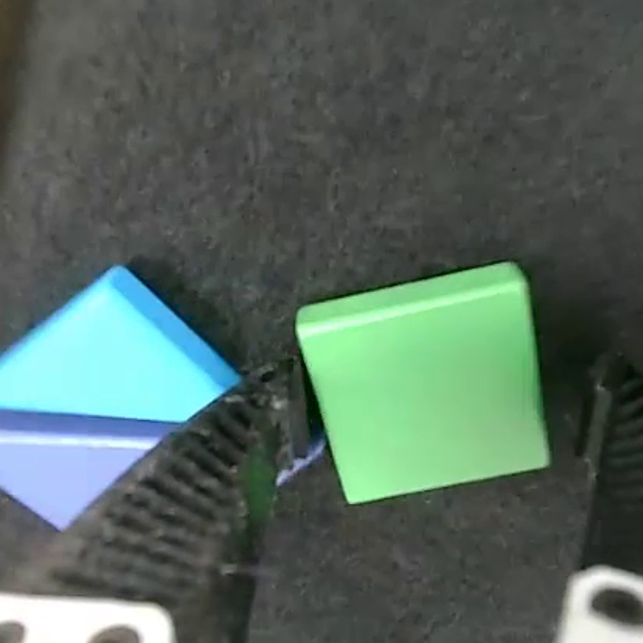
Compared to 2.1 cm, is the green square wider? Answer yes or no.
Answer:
Yes.
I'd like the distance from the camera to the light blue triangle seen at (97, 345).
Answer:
10.9 cm.
